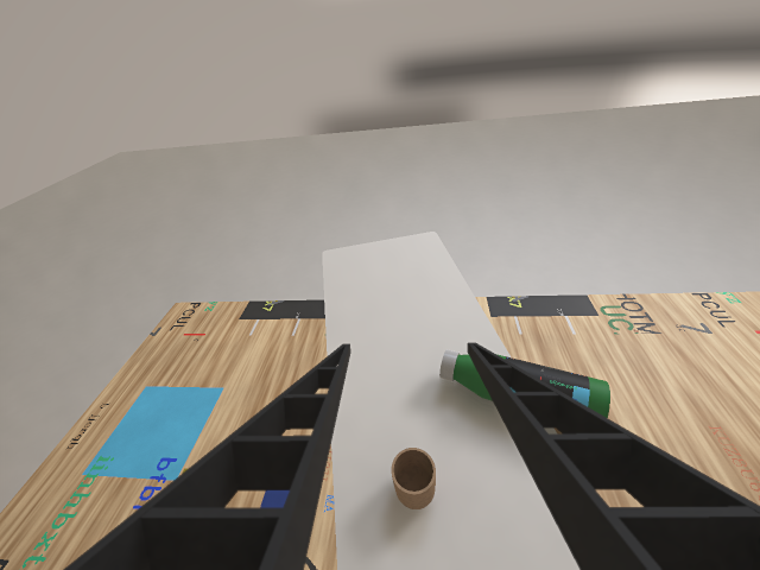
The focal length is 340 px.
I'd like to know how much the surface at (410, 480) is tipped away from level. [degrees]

0

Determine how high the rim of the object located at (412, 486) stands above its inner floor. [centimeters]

3

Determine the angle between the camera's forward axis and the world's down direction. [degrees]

52

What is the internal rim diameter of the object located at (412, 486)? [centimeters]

3

